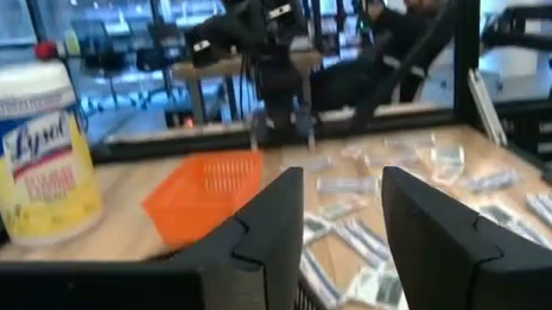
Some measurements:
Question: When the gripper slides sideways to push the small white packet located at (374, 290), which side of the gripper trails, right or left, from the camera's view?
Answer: left

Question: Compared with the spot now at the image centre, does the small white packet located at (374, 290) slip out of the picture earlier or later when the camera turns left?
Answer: earlier

